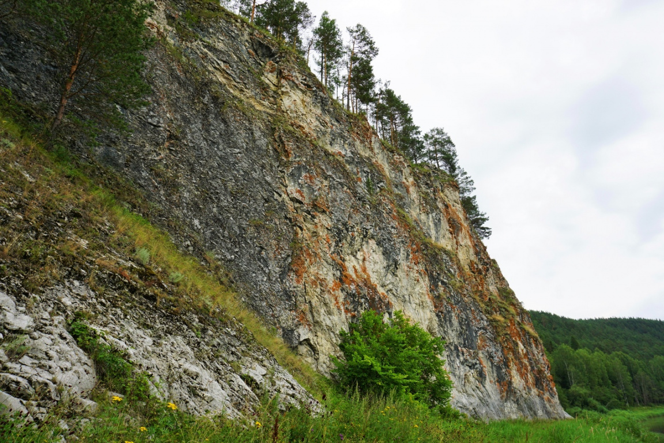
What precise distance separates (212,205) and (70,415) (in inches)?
417

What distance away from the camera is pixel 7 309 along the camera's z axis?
11.8 ft

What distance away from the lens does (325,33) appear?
3080cm

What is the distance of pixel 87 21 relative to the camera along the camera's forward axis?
31.3 feet

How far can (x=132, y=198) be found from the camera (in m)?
10.7

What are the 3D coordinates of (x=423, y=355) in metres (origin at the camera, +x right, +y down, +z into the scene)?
(3.88, 5.64, 14.44)

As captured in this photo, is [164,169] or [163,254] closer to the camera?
[163,254]

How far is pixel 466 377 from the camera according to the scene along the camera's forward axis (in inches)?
847

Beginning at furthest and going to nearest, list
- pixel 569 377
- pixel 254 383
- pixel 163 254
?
pixel 569 377, pixel 163 254, pixel 254 383

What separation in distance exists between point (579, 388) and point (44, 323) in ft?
268

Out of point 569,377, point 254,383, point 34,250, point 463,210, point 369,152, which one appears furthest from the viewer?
point 569,377

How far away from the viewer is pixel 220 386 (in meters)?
5.37

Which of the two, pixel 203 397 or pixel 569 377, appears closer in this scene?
pixel 203 397

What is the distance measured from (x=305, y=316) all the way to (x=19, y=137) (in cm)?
1051

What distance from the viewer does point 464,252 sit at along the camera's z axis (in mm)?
31516

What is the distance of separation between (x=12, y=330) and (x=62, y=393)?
0.87 meters

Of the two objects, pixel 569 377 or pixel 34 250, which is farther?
pixel 569 377

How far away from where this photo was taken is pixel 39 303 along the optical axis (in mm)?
4027

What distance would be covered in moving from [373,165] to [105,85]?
58.7ft

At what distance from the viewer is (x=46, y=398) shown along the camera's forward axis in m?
3.08

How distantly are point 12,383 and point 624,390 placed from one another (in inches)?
4106

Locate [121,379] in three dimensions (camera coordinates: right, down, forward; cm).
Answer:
(-240, 180, 389)

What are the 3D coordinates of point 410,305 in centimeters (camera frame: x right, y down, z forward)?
(474, 505, 2059)
